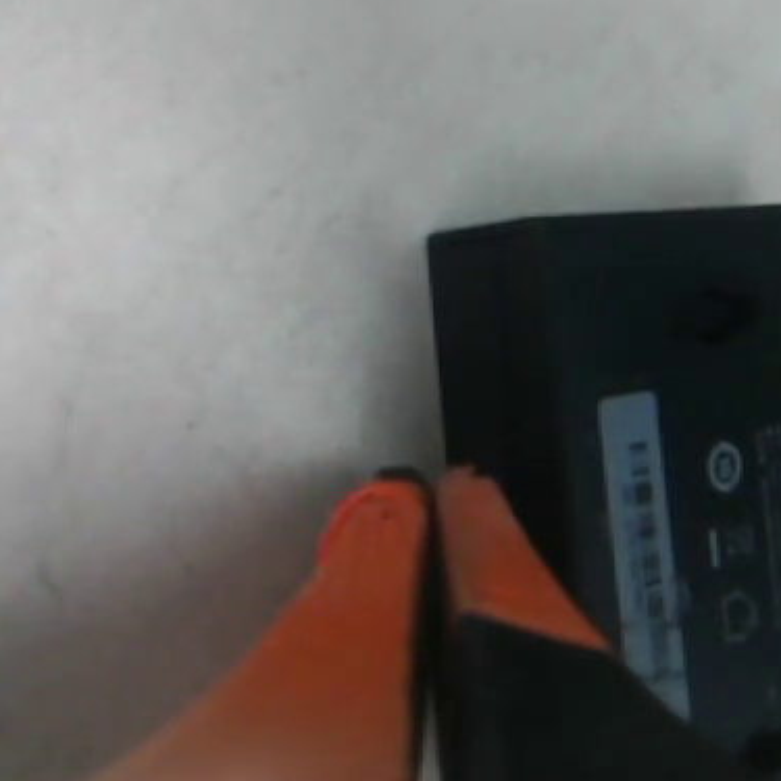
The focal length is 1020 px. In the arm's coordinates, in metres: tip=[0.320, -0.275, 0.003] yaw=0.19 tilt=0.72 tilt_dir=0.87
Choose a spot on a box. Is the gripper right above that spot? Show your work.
Box: at (677, 357)
Spot straight below the gripper: (410, 535)
Offset right in the image: about 0.020 m
Offset up in the image: about 0.022 m
Image right, in the arm's axes = (cos(yaw), sin(yaw)) = (cos(0.19), sin(0.19)) = (0.982, 0.189)
Image up, in the arm's axes = (-sin(yaw), cos(yaw)) = (-0.189, 0.982)
Move = offset right * image right + offset up * image up = 0.020 * (0.982, 0.189) + 0.022 * (-0.189, 0.982) = (0.015, 0.025) m
New position = tip + move = (0.320, -0.275) + (0.015, 0.025) = (0.335, -0.250) m
Distance to move = sqrt(0.015^2 + 0.025^2) = 0.029 m
Lined up (within 0.02 m)? 0.029 >= 0.02, so no
